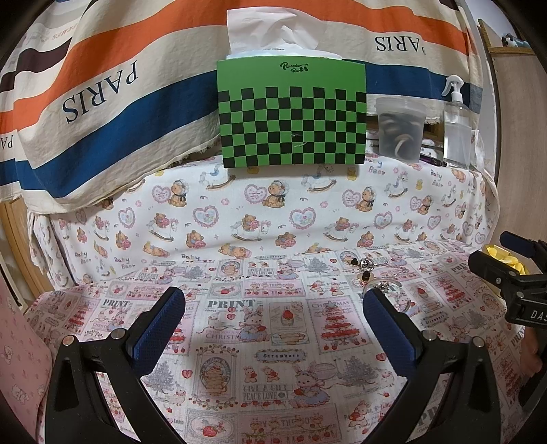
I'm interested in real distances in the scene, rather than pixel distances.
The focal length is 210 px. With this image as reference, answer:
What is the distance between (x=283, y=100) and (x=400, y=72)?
282 millimetres

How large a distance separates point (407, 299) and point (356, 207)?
145 mm

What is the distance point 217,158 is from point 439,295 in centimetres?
36.1

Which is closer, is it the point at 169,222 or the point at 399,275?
the point at 399,275

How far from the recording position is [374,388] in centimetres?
11.8

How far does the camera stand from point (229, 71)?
0.18 meters

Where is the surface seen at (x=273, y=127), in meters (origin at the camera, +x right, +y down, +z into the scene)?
(0.001, -0.111, 0.212)

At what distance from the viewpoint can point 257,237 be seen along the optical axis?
0.963ft

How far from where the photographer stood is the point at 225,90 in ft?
0.62

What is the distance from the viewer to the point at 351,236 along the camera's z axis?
0.31 metres

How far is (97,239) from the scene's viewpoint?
27.8 cm

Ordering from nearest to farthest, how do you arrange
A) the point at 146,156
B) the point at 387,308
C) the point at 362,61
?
the point at 387,308
the point at 146,156
the point at 362,61

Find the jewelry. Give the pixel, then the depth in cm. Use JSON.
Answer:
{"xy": [367, 273], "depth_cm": 25.7}

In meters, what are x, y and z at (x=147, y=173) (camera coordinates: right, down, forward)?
(-0.175, -0.077, 0.251)

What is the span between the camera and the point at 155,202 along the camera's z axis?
0.856ft

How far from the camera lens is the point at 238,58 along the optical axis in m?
0.17

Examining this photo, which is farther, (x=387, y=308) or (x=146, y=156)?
(x=146, y=156)

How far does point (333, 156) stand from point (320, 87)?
3.31 inches
